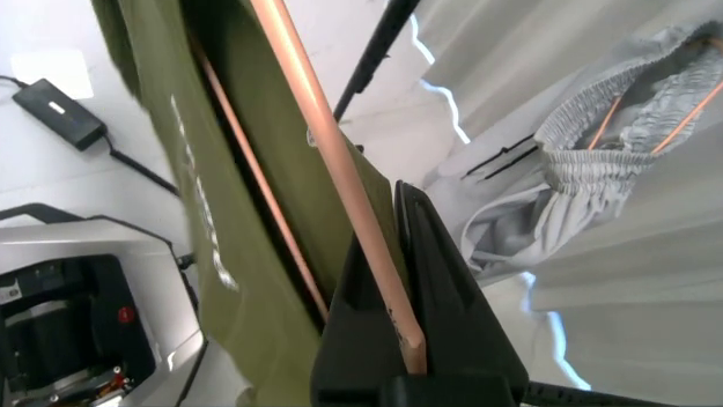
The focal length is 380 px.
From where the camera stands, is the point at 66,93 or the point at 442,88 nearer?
the point at 66,93

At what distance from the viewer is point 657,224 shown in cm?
97.4

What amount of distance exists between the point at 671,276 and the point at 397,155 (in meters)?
0.907

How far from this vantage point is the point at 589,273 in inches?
46.77

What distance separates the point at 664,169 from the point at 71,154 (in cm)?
157.5

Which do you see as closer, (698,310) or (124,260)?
(124,260)

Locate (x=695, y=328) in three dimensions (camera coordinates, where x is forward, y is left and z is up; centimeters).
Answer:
(97.5, -88.7, -33.3)

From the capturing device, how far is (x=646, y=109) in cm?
39.1

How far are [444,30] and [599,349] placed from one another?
1.308m

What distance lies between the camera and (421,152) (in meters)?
1.482

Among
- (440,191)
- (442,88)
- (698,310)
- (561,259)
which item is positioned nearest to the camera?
(440,191)

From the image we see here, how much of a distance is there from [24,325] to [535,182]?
3.103 feet

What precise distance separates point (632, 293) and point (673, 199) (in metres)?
0.311

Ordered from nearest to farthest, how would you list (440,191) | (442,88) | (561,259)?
(440,191) → (561,259) → (442,88)

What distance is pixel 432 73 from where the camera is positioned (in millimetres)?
1554

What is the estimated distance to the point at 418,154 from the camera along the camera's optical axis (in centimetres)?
147.3

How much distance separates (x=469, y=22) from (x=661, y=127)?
1104 mm

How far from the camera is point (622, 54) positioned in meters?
0.425

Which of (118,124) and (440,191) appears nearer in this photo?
(440,191)

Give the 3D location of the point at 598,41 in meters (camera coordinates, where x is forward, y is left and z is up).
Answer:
(1.015, -0.652, 0.447)

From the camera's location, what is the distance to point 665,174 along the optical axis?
93.5 centimetres

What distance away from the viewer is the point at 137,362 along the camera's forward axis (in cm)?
77.0

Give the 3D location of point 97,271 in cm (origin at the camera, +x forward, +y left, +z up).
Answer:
(78.2, 55.4, -14.2)
